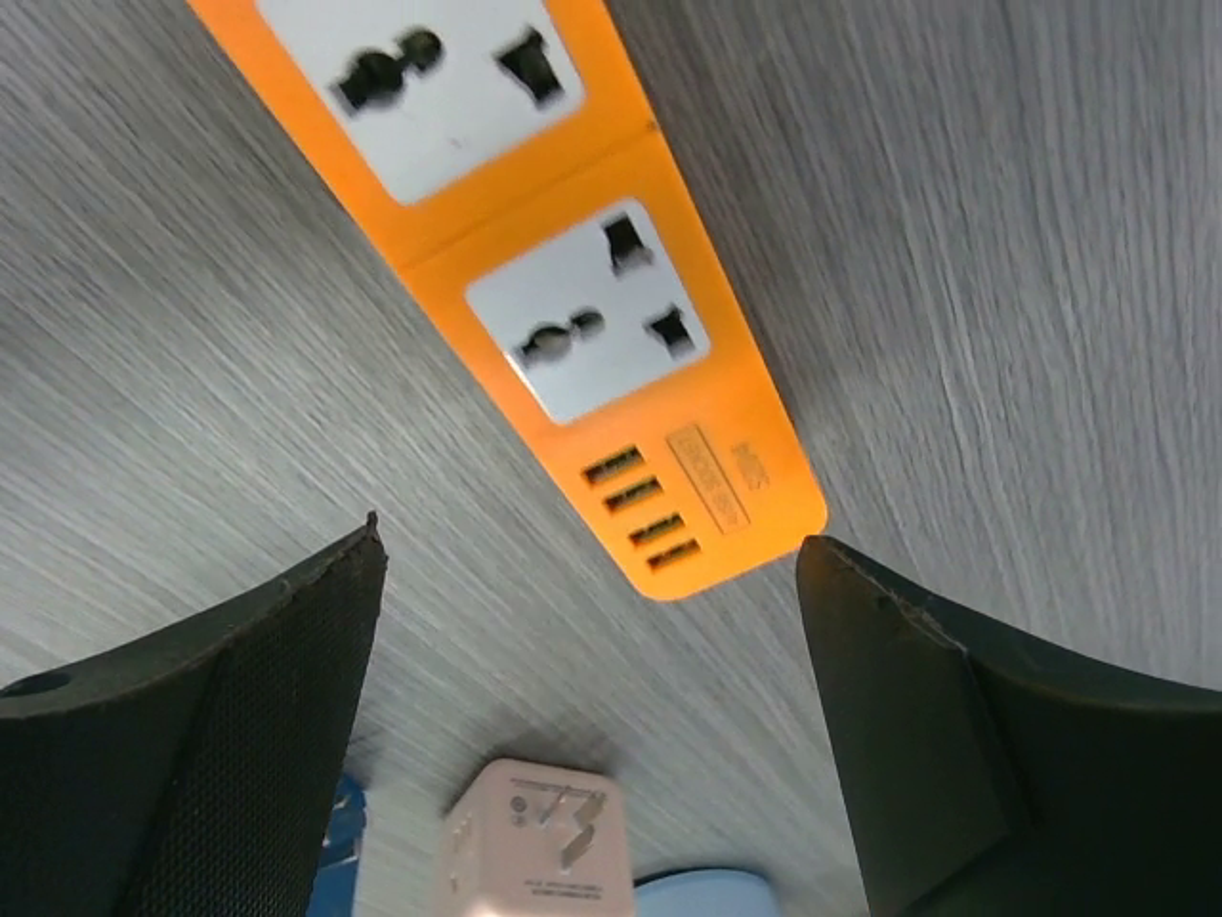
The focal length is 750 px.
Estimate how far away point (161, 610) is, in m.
0.208
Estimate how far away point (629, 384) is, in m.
0.142
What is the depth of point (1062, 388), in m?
0.194
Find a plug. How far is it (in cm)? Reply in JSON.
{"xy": [531, 835], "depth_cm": 25.4}
